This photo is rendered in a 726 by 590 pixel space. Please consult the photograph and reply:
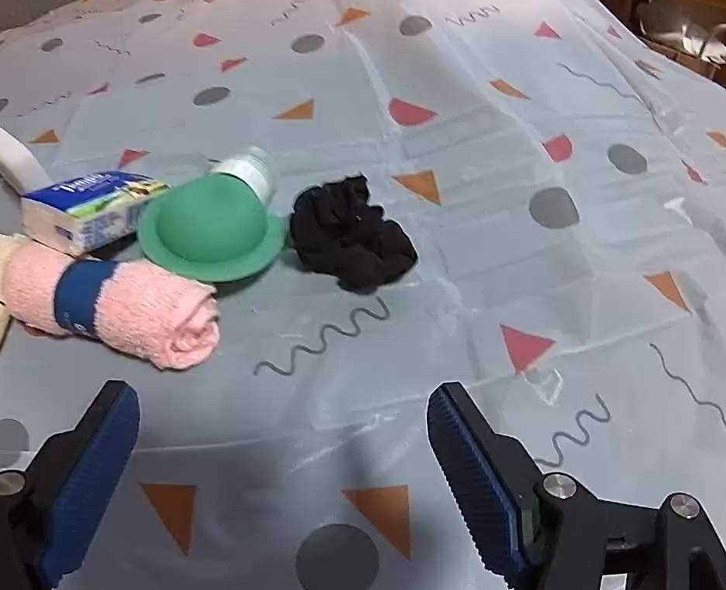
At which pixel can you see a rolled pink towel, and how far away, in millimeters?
(131,308), 192 millimeters

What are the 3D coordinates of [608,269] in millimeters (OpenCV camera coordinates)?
(134, -11, 234)

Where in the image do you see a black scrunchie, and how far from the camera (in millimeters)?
(352,234), 233 millimeters

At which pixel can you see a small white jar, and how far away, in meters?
[251, 168], 0.247 meters

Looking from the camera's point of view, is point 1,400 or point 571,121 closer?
point 1,400

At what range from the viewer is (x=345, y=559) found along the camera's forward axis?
6.37 inches

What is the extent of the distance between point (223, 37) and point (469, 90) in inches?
10.57

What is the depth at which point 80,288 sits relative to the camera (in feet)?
0.643

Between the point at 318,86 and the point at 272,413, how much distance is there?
0.835ft

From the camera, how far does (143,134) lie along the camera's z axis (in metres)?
0.320

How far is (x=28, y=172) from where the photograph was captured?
231mm

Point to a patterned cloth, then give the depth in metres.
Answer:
(518, 122), 0.289 metres

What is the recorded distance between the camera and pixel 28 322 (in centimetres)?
20.2

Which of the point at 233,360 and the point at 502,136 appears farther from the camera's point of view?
the point at 502,136

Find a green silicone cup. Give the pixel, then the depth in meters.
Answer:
(213, 226), 0.219 meters

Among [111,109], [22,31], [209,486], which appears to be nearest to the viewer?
[209,486]

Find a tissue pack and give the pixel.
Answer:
(93, 215)

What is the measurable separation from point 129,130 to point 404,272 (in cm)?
25.3

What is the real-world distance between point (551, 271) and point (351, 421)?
126 mm

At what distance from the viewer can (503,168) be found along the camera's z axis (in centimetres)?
27.2

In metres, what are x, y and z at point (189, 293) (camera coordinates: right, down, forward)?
(-0.076, 0.000, 0.201)

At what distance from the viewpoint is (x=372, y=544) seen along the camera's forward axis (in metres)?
0.165

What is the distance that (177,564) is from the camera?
0.157 meters
